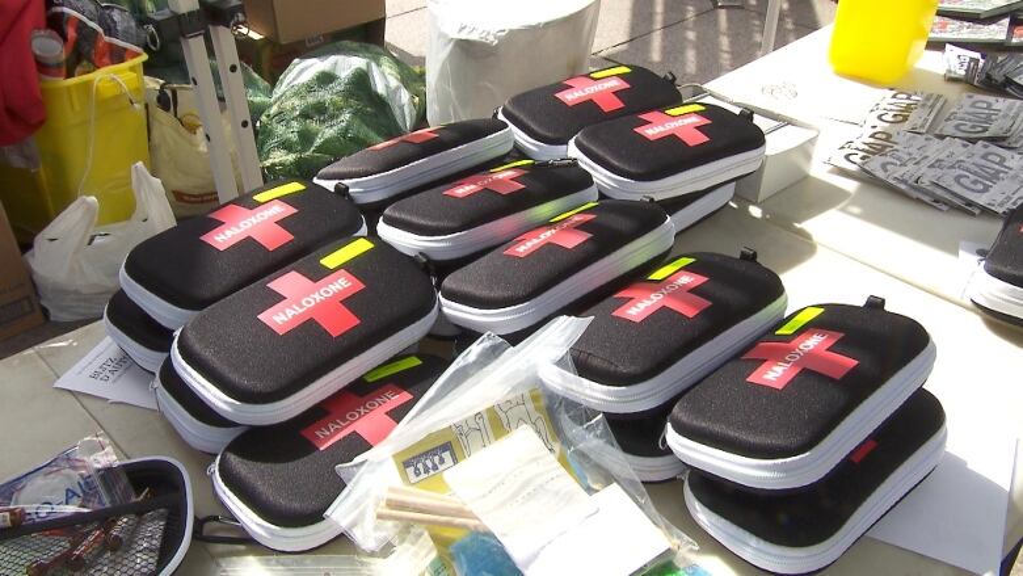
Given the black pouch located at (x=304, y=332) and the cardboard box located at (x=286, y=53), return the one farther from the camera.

cardboard box

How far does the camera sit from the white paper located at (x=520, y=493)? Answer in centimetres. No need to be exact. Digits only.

74

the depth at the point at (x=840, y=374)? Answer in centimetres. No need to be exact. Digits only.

77

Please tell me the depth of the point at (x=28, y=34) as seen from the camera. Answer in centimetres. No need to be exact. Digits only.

130

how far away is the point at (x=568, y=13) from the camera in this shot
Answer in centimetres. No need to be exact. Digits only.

135

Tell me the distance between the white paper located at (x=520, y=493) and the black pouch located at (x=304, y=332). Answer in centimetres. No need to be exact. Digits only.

18

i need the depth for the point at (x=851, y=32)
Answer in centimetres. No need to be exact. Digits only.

122

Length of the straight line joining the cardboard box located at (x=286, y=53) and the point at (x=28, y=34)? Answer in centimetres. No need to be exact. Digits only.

56

